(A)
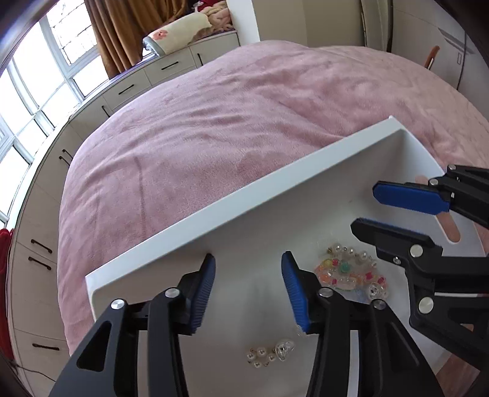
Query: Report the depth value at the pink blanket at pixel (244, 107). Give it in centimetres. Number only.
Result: 29.9
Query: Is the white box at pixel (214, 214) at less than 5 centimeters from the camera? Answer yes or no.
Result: no
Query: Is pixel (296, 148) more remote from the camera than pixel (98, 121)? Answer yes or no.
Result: no
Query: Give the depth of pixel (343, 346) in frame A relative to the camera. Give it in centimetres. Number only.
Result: 4.6
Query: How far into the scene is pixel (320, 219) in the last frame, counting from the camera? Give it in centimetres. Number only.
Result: 18.0
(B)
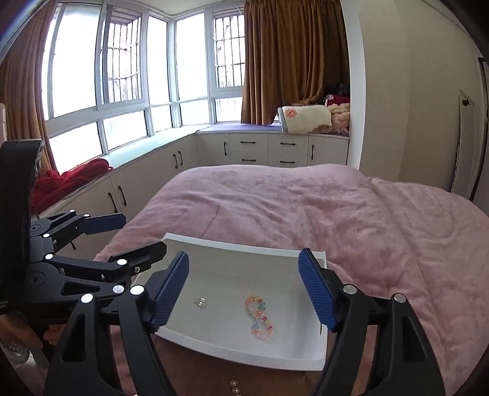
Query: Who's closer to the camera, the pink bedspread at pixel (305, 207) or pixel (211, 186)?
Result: pink bedspread at pixel (305, 207)
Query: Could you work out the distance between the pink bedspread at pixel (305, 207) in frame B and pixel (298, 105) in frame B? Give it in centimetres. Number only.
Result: 148.8
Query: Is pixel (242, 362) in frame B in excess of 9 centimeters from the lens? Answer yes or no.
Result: yes
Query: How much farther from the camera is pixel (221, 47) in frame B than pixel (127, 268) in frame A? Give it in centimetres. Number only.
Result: 179.9
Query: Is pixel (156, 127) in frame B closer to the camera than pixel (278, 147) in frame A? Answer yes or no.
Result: no
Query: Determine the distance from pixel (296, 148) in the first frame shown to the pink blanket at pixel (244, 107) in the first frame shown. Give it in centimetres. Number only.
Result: 13.8
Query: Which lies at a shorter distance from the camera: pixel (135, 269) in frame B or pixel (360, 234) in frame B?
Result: pixel (135, 269) in frame B
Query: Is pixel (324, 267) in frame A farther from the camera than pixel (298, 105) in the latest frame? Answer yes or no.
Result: no
